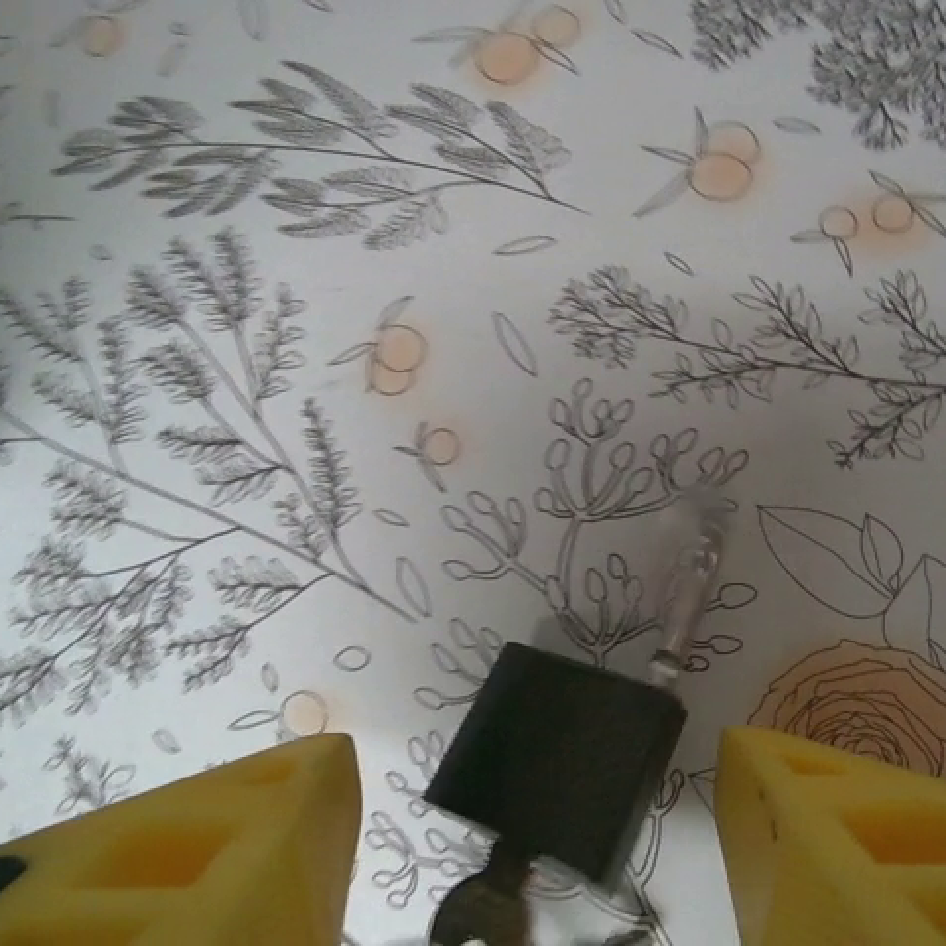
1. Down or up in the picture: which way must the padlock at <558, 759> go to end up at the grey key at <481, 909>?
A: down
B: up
A: down
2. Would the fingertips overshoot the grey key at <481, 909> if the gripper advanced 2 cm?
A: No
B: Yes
B: Yes
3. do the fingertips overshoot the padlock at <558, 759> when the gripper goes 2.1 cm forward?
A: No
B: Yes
B: Yes
